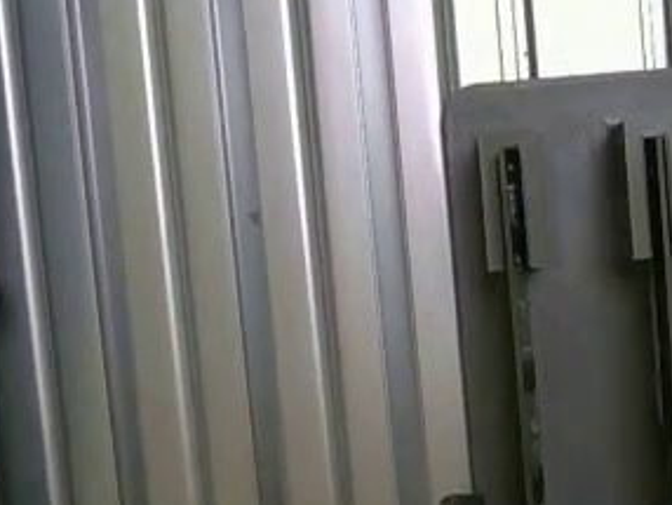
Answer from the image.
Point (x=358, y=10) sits 10.4 inches from the camera.
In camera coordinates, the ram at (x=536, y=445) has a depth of 9.6 inches.
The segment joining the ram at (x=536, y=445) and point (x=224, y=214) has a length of 4.3 inches.
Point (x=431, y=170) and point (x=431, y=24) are 1.6 inches apart.
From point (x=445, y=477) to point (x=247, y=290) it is 3.0 inches.
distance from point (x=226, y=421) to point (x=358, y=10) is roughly 4.8 inches
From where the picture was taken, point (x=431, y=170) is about 10.1 inches away.
